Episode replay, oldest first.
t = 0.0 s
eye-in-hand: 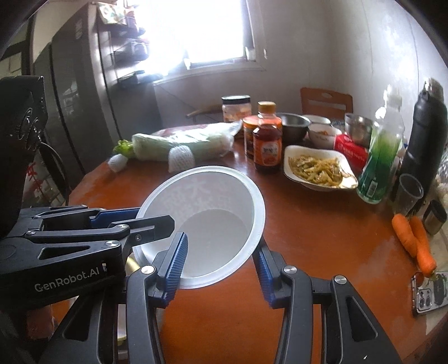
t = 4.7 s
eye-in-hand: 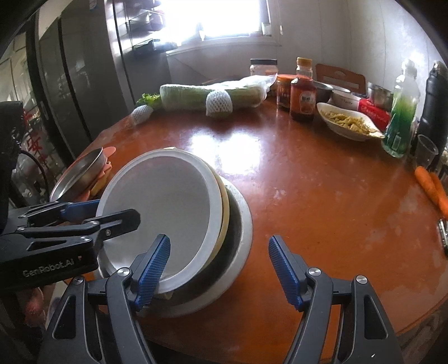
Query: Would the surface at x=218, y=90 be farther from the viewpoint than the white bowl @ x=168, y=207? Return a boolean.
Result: true
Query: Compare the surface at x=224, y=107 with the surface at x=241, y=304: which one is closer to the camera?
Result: the surface at x=241, y=304
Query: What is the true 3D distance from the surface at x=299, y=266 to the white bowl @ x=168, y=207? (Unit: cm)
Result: 11.4 cm
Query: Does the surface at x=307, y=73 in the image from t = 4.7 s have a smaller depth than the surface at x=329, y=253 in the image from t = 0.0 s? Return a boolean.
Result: false
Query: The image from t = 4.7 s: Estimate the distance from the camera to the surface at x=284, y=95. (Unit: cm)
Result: 37.3 cm
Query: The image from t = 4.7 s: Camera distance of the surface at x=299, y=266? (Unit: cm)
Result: 7.7 cm
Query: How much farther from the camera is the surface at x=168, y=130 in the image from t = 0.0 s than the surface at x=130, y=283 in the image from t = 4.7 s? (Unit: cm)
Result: 68.6 cm
